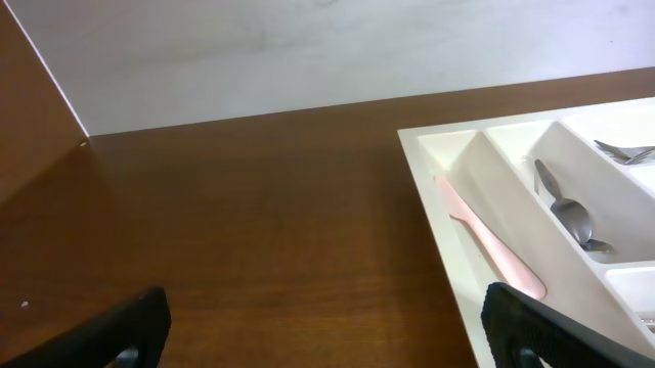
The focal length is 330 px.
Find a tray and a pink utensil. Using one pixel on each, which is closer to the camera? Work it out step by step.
Tray: pixel (483, 152), depth ≈ 37.0 cm
Pink utensil: pixel (522, 279), depth ≈ 26.9 cm
Comparison: 26.9 < 37.0
Answer: pink utensil
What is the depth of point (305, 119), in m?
0.582
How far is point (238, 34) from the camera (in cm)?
54.9
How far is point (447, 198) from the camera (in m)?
0.361
